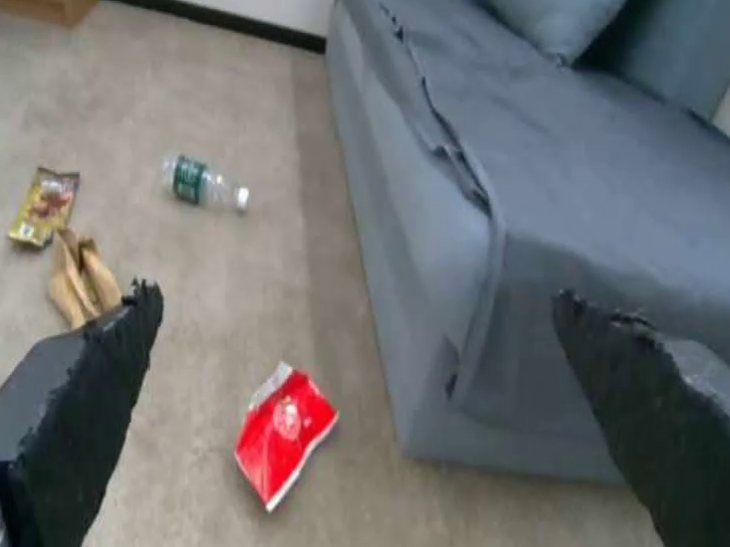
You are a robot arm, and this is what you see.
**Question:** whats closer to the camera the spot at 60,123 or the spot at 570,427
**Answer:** spot at 570,427

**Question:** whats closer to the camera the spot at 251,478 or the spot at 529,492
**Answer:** spot at 251,478

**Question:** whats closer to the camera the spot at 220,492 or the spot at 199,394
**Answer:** spot at 220,492

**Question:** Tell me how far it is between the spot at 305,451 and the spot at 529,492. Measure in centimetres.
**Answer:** 33.3

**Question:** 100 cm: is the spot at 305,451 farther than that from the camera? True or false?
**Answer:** false

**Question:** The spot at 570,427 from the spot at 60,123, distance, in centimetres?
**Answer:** 108.5

